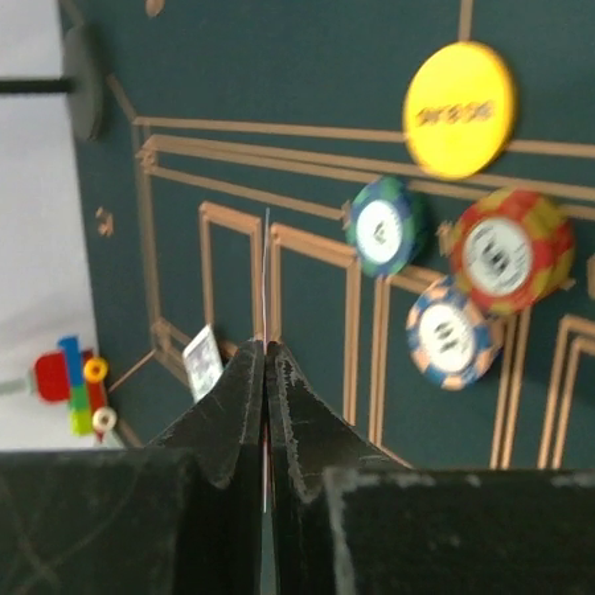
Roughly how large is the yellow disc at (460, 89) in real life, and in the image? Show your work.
Real size ~ 4.9 cm
Opposite edges: (460, 41), (460, 179)
Size in pixels = 179 - 41 = 138 px
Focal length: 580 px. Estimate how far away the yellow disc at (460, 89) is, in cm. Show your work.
Distance from the camera = focal length * real size / size in pixels = 580 * 4.9 / 138 = 20.6 cm
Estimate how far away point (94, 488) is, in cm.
3.3
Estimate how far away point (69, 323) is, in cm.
78.7
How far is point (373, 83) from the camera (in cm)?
25.0
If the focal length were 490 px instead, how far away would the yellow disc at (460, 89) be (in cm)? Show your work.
Distance from the camera = focal length * real size / size in pixels = 490 * 4.9 / 138 = 17.4 cm
